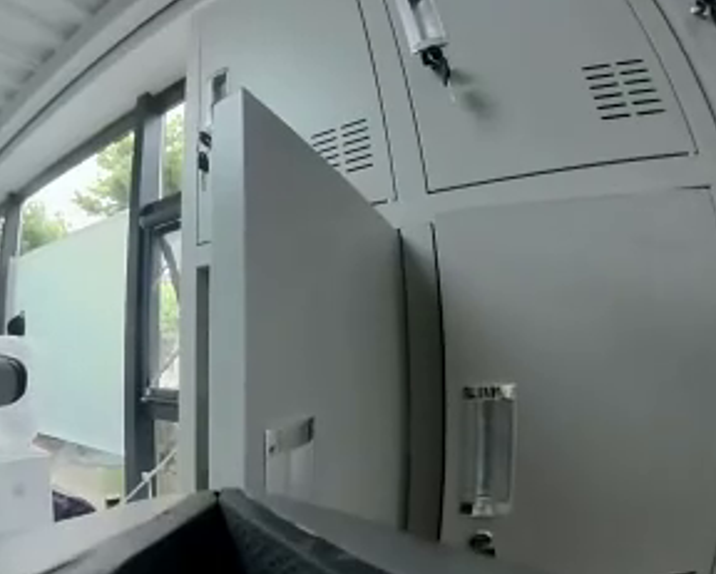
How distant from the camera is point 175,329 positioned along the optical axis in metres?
1.519

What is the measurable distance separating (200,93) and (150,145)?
53.67 inches

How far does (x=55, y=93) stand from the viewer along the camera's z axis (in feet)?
4.867

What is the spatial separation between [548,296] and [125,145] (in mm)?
2153

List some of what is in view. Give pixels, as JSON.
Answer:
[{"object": "open door", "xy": [292, 344]}]

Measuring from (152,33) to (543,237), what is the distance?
1717 mm

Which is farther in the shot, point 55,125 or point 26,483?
point 55,125

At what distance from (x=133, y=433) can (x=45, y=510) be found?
1.741ft

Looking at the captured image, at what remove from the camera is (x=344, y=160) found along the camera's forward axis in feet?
1.360

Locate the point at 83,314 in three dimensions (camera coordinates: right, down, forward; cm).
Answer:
(-146.5, 14.1, 165.5)

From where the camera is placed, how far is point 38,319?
1.810 m

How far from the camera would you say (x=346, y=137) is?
417 millimetres

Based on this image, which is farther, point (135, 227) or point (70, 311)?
point (70, 311)

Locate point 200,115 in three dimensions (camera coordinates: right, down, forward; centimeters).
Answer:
(-21.9, -26.3, 50.1)

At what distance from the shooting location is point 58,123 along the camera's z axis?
1.578m

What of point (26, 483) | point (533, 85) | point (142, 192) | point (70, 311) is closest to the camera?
point (533, 85)

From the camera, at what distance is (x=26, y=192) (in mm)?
2086

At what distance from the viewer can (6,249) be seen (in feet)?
6.653
